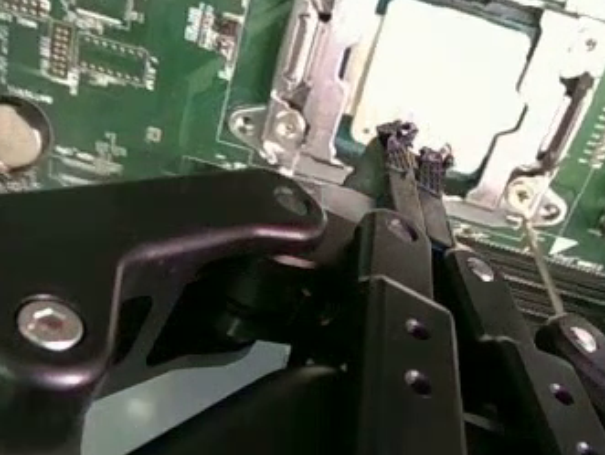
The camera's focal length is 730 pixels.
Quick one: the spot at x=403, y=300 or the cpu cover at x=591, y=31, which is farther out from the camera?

The cpu cover at x=591, y=31.

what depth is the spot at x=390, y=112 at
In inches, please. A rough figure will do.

8 in.

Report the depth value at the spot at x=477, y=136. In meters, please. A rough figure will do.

0.20 m.

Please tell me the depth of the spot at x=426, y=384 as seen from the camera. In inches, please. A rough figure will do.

3 in.

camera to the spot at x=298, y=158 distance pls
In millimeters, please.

212 mm.

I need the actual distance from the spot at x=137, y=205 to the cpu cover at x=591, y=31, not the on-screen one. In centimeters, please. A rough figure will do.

14 cm.

